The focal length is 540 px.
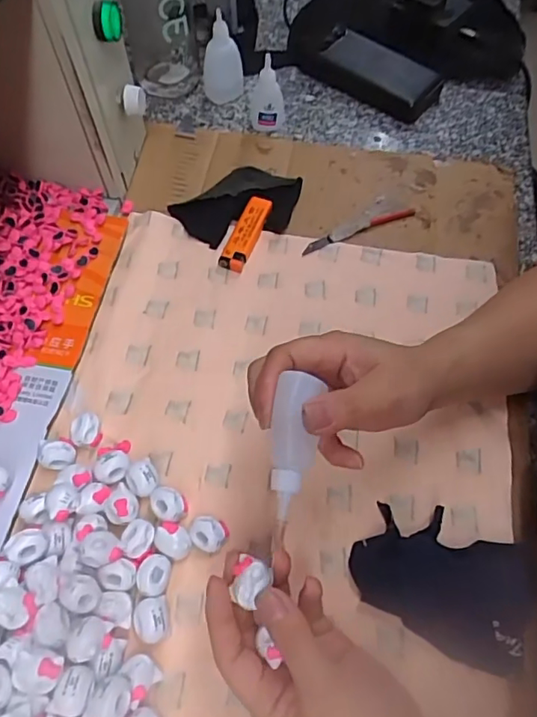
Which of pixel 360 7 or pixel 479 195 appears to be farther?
pixel 360 7

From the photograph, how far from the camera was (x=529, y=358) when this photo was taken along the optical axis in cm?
38.3

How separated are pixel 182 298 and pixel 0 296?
14.8 cm

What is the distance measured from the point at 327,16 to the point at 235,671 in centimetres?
64.9

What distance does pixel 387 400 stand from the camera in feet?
0.959

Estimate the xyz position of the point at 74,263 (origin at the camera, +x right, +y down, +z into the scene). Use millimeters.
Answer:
(-166, -82, 467)

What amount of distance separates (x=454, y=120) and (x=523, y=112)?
3.04 inches

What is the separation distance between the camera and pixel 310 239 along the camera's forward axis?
0.500 metres

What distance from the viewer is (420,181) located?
534 mm

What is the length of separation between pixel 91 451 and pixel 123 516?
63 millimetres

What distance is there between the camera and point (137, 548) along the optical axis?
357 millimetres

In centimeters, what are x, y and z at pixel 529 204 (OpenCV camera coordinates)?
(25.2, -14.8, 52.6)

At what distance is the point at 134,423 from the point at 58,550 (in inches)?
4.05

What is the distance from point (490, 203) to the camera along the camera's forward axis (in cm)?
52.2

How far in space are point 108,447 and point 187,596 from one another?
120 mm

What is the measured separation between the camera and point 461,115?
0.586 meters

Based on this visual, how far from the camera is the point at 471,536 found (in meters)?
0.377

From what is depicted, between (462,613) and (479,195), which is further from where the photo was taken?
(479,195)

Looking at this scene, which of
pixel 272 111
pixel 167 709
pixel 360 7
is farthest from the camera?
pixel 360 7

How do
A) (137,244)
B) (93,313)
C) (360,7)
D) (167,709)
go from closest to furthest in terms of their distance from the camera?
(167,709), (93,313), (137,244), (360,7)

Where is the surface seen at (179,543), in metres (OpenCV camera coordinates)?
(-0.059, 0.122, 0.359)

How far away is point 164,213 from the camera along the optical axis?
517 millimetres

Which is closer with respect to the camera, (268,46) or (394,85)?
(394,85)
